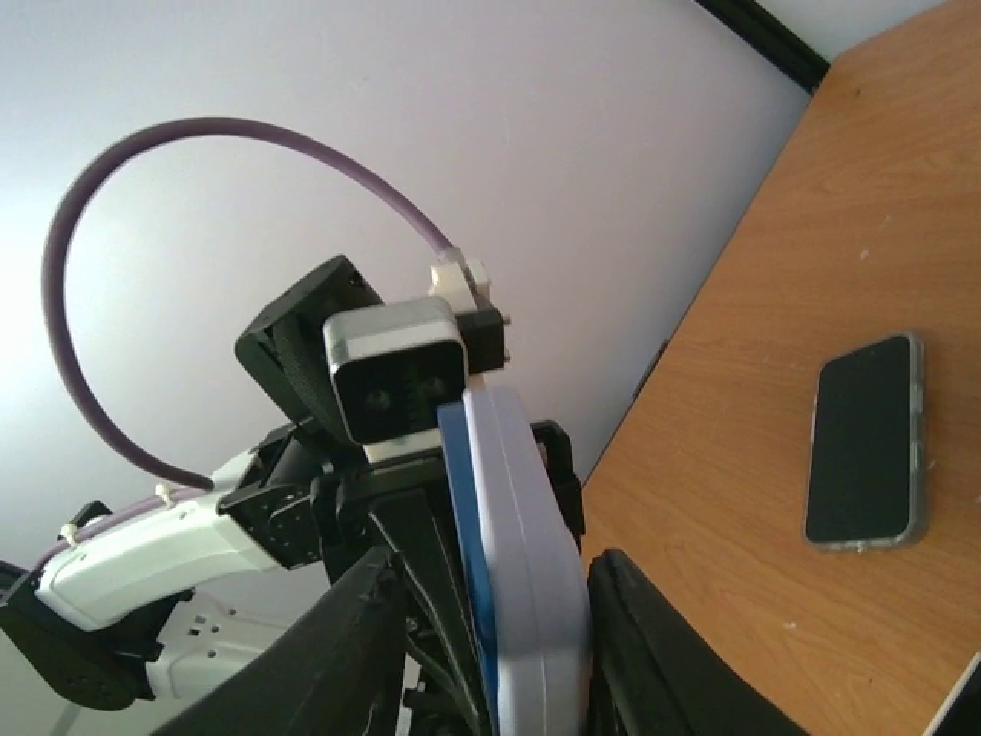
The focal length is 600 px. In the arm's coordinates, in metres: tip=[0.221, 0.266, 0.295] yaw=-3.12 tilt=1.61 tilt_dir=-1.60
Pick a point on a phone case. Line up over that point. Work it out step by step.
Phone case: pixel (917, 367)
Going straight down, the gripper lands: below the image
Gap right in the image ≈ 0.079 m
Gap up in the image ≈ 0.276 m
Image right, in the arm's axes = (cos(yaw), sin(yaw)) = (cos(-3.12), sin(-3.12)) = (-1.000, -0.022)
Image up, in the arm's axes = (-sin(yaw), cos(yaw)) = (0.022, -1.000)
Move = gap right × image right + gap up × image up = 0.079 × (-1.000, -0.022) + 0.276 × (0.022, -1.000) = (-0.073, -0.278) m
Target = tip + move = (0.221, 0.266) + (-0.073, -0.278) = (0.148, -0.012) m
Length of the move = √((-0.073)² + (-0.278)²) = 0.287 m
Lined up before moving (within 0.02 m)? 0.287 ≥ 0.02, so no
